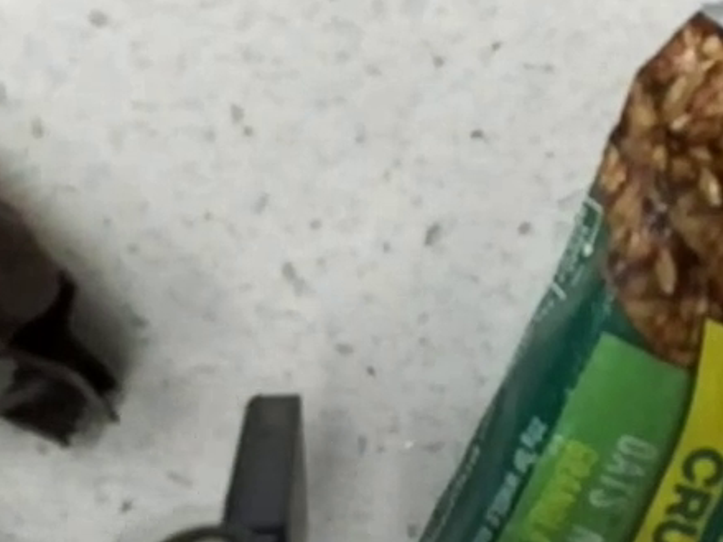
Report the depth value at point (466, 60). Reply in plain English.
165 millimetres.
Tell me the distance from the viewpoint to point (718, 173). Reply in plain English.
Point (718, 173) sits about 146 millimetres away.
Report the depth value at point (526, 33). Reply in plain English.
I'd estimate 164 millimetres.
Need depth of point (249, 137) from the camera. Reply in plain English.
Roughly 168 millimetres.
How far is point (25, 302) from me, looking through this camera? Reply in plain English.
Maybe 149 millimetres.
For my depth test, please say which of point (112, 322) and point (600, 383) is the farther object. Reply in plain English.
It would be point (112, 322).
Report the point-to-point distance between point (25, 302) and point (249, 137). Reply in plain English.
About 39 millimetres apart.
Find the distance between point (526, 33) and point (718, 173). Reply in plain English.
My estimate is 34 millimetres.
